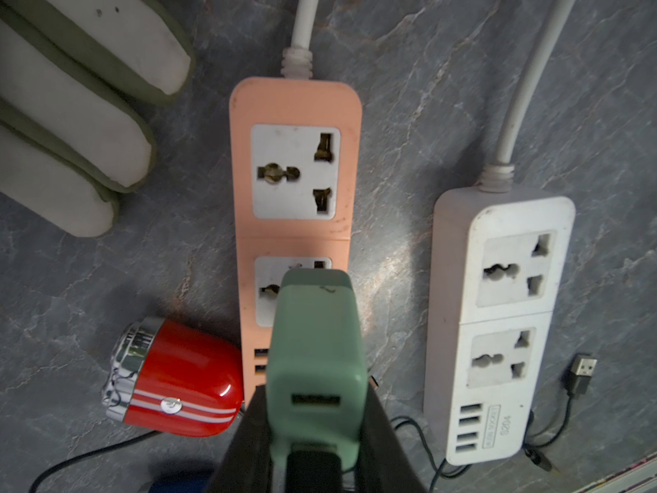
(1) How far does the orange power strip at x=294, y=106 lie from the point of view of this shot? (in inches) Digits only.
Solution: 3.7
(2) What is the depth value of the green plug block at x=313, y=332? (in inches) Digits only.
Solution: 2.9
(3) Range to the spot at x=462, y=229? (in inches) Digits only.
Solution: 5.1
